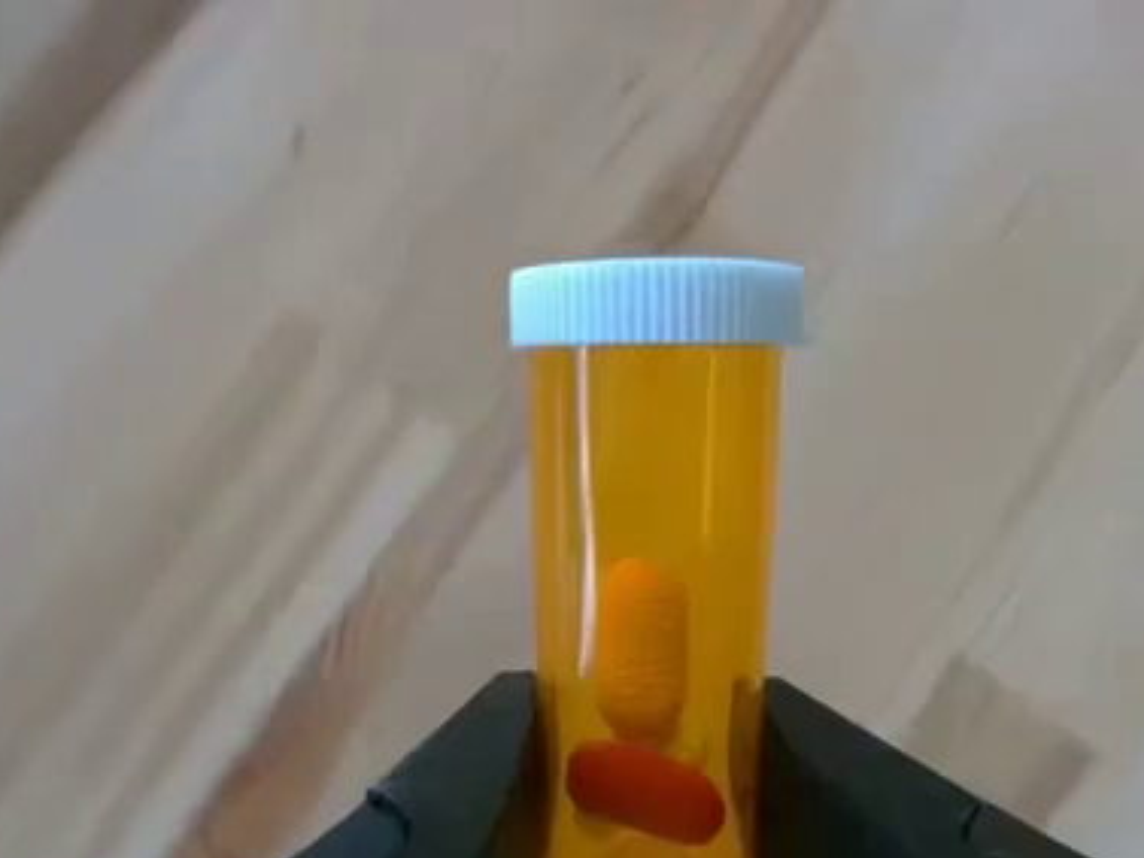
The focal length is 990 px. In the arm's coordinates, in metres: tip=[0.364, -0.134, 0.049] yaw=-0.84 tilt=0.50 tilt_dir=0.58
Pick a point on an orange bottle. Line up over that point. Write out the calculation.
Orange bottle: pixel (650, 592)
Where the gripper would land: (659, 725)
Offset right in the image ≈ -0.004 m
Offset up in the image ≈ 0.012 m
Image right, in the arm's axes = (cos(yaw), sin(yaw)) = (cos(-0.84), sin(-0.84)) = (0.667, -0.745)
Image up, in the arm's axes = (-sin(yaw), cos(yaw)) = (0.745, 0.667)
Move = offset right × image right + offset up × image up = -0.004 × (0.667, -0.745) + 0.012 × (0.745, 0.667) = (0.006, 0.011) m
New position = tip + move = (0.364, -0.134) + (0.006, 0.011) = (0.370, -0.123) m
Length of the move = √(0.006² + 0.011²) = 0.013 m
Lined up to begin with (within 0.02 m)? 0.013 < 0.02, so yes
